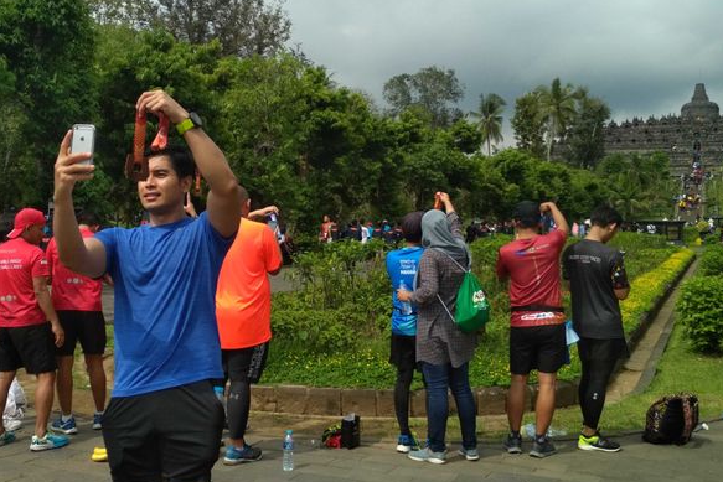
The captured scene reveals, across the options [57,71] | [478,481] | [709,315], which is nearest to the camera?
[478,481]

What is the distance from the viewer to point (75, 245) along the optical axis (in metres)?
2.44

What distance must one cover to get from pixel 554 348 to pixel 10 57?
18.2 m

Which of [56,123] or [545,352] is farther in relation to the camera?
[56,123]

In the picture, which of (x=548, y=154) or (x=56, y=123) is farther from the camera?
(x=548, y=154)

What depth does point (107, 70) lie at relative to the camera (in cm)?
2178

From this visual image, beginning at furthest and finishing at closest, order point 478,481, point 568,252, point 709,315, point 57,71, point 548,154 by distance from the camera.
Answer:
1. point 548,154
2. point 57,71
3. point 709,315
4. point 568,252
5. point 478,481

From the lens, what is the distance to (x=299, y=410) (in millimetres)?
6568

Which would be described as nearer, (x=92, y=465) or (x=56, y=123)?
(x=92, y=465)

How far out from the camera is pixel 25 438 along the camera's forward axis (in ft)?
18.6

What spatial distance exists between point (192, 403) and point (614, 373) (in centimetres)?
719

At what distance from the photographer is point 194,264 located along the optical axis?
2.63 m

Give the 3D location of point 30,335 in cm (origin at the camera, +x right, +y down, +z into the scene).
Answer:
(-239, 68, 533)

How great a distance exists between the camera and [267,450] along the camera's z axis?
5430 mm

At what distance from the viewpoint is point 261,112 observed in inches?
969

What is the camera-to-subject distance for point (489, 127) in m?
70.1

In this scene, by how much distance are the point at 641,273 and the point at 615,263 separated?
51.7ft

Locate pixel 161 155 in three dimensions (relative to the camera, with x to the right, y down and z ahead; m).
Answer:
(-0.70, -0.30, 2.60)

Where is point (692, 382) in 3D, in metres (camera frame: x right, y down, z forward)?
(3.51, 1.50, 8.23)

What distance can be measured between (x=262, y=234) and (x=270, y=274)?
1.18ft

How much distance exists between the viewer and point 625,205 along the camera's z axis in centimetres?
6888

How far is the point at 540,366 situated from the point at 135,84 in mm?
19029

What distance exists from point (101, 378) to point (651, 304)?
10637mm
